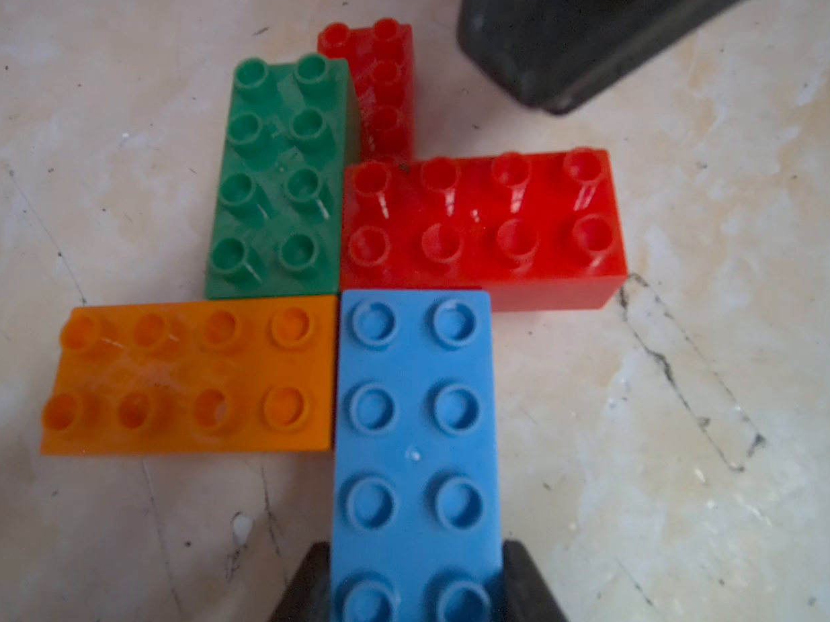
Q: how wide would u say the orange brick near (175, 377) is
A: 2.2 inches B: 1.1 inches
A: B
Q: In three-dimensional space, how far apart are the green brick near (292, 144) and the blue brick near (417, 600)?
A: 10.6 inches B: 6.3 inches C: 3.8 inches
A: C
